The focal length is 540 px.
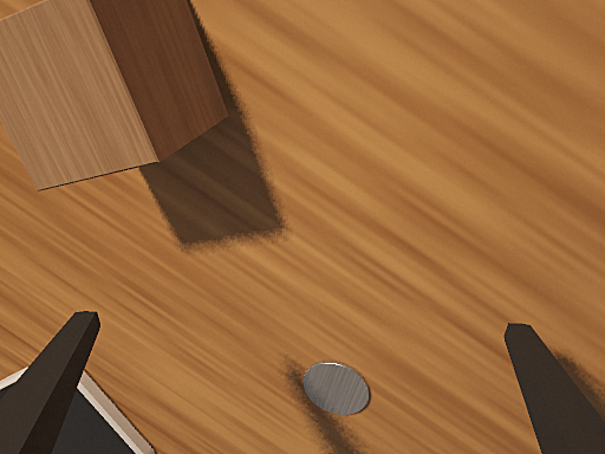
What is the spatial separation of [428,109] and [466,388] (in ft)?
0.322

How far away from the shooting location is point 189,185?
0.591 feet

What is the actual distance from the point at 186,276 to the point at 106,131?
81 millimetres

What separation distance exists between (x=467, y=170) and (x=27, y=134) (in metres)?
0.117

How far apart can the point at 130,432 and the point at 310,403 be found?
0.311ft

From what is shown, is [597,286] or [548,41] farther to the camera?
[597,286]

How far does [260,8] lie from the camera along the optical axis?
5.76 inches

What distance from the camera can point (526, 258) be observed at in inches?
6.14

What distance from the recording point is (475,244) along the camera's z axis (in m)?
0.159

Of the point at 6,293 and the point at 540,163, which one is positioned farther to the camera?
the point at 6,293

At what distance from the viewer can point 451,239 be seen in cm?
16.0

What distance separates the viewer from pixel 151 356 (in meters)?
0.226

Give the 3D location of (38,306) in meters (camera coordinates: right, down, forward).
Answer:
(-0.115, 0.035, 0.234)

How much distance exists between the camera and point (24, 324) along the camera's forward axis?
0.243 m

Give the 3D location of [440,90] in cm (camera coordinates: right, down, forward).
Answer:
(3.6, -3.6, 14.2)

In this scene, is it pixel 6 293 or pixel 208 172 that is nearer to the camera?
pixel 208 172

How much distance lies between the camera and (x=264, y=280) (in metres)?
0.189
